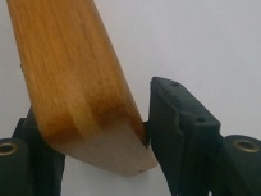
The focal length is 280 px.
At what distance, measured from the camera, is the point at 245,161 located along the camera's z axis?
6.8cm

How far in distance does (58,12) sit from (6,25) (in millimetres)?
149

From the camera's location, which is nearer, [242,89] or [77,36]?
[77,36]

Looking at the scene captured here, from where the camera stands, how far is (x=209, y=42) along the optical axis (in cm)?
22.9

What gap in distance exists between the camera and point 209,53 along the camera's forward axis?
0.737 ft

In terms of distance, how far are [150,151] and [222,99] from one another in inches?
4.51

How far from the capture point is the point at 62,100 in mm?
62

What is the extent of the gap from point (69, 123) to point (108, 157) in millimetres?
31

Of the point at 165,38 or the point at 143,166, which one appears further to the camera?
the point at 165,38

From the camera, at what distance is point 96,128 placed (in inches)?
2.59

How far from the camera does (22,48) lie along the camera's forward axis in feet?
0.218

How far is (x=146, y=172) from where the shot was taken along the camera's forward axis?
0.570 feet

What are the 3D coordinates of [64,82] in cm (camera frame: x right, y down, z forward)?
(-1.5, -0.4, 6.3)

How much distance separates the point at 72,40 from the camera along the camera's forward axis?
0.066 metres

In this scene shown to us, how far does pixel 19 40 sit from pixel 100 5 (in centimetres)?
16.6

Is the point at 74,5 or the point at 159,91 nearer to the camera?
the point at 74,5

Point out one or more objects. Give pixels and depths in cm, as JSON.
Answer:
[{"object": "board", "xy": [63, 36], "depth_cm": 6.6}]

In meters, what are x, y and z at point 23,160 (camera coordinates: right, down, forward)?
(-0.025, 0.015, 0.063)
